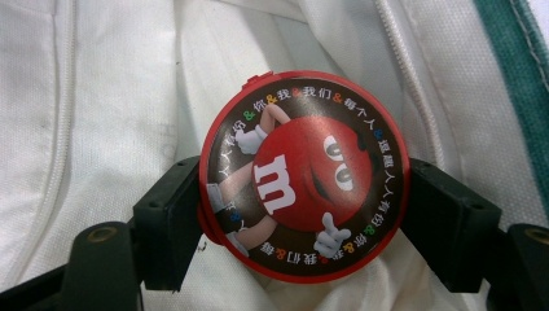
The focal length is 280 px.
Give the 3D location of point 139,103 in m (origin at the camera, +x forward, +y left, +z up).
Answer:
(0.146, 0.070, 0.027)

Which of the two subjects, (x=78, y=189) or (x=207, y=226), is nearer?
(x=207, y=226)

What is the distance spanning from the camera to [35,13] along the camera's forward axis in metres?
0.134

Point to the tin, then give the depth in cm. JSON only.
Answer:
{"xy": [304, 175], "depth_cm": 7.3}

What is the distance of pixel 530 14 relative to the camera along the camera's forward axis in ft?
0.232

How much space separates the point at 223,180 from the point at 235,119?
0.054ft

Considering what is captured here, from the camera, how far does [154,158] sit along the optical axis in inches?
5.39

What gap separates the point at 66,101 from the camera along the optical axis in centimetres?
13.5

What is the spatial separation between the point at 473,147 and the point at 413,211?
1.08 inches

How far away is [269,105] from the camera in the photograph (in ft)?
0.245

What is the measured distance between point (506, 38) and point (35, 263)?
0.512 feet

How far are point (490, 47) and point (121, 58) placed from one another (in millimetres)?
160

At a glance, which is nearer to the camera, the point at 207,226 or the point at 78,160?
the point at 207,226

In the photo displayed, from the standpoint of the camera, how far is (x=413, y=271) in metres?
0.105

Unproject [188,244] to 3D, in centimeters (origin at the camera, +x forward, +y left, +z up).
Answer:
(7.2, 2.2, -2.3)

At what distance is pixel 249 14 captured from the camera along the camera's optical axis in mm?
170

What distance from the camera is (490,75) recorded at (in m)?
0.076

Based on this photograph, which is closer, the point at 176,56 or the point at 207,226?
the point at 207,226
